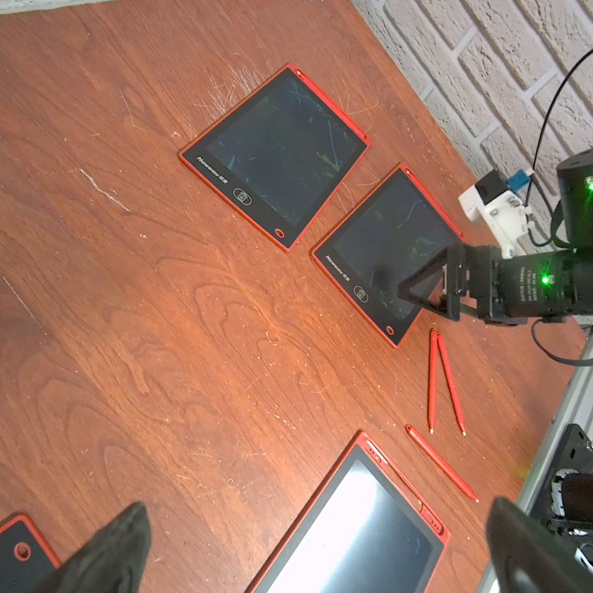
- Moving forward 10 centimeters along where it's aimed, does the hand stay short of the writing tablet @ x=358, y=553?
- Yep
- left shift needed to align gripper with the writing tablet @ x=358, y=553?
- Nope
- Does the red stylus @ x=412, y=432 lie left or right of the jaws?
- Right
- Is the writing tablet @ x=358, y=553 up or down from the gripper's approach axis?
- Down
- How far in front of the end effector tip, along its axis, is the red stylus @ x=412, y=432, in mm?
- About 214 millimeters
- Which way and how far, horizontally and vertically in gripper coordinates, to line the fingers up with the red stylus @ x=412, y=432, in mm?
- Right by 97 millimeters, then down by 185 millimeters
